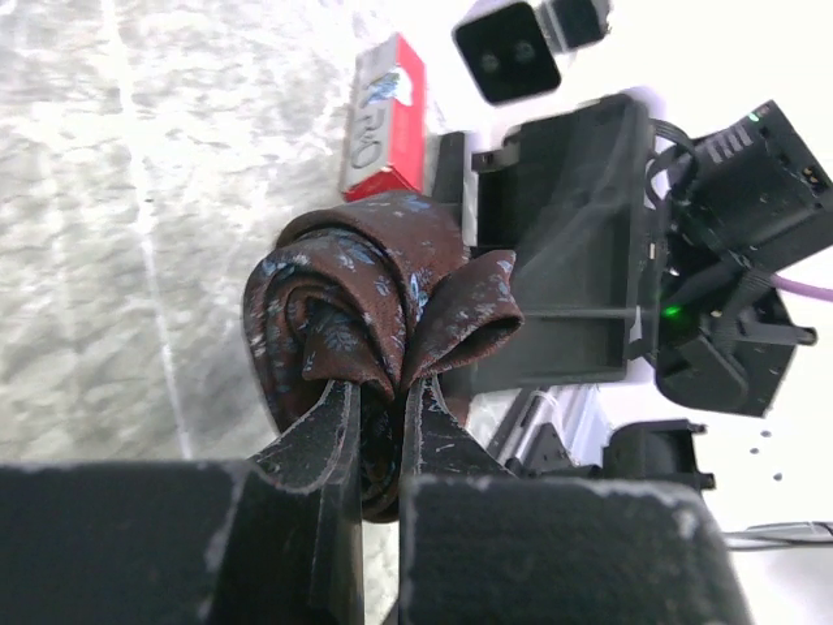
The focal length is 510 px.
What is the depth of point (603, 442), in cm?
66.7
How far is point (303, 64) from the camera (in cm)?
41.4
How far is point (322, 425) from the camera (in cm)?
9.7
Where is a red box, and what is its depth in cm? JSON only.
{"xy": [383, 159], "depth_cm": 37.6}
